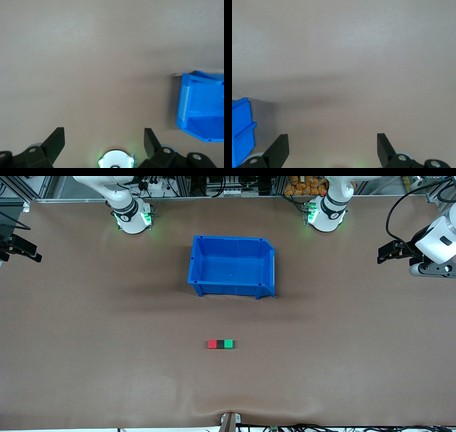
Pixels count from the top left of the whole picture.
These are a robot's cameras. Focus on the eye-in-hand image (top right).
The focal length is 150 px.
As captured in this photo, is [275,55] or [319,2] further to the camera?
[275,55]

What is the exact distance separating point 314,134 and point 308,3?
0.561 m

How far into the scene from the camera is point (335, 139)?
69.4 centimetres

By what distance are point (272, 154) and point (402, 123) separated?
0.652m

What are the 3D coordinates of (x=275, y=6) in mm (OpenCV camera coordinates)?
(-273, -307, 586)

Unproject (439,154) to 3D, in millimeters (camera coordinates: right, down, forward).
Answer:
(443, 327, 701)

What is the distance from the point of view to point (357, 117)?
67.1 cm

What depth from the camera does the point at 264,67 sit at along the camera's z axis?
24.97 inches

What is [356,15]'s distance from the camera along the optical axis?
23.15 inches

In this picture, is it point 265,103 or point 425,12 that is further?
point 265,103

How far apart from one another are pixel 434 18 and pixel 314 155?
2.574ft

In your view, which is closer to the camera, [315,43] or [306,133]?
[315,43]

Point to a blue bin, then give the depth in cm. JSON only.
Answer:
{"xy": [233, 131], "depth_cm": 53.2}

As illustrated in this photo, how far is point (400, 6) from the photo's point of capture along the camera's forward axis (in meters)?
0.579

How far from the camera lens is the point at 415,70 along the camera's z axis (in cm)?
62.7

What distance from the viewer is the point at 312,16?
59.2 cm

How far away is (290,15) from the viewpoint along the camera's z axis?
591mm

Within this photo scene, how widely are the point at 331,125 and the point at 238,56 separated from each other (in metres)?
0.498
